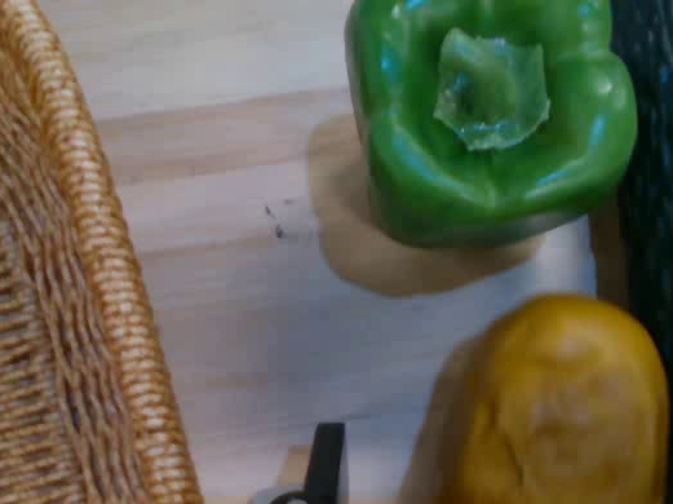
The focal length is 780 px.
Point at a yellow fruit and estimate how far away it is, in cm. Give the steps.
Position in the image: (556, 483)
Edge pixels: (464, 426), (667, 451)
Span in the image = sqrt((667 - 464)^2 + (451 - 426)^2) = 205 px
Real span ≈ 5.3 cm
Distance = focal length * real span / span in the image = 780 * 5.3 / 205 = 20.2 cm
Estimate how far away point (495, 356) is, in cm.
22.0
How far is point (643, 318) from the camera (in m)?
0.231
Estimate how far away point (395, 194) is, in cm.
19.3
